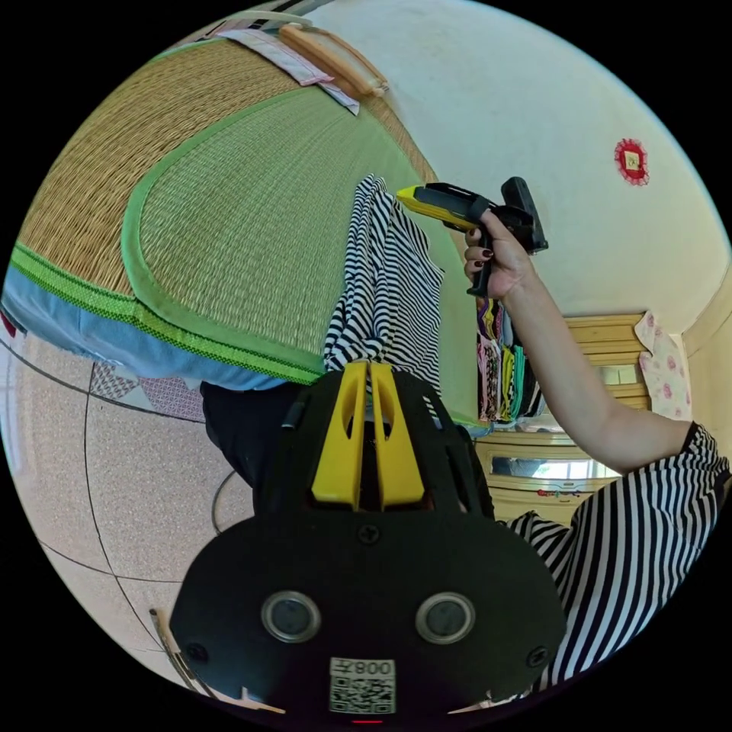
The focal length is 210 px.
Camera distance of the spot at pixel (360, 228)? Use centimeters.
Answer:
approximately 33.7 cm
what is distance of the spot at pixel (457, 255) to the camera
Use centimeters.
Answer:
approximately 109.0 cm
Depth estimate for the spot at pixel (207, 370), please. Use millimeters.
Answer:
approximately 194 mm
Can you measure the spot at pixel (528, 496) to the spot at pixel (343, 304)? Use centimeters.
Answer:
approximately 241.4 cm
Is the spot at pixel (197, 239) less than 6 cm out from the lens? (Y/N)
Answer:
N
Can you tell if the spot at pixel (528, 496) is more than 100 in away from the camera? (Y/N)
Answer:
N
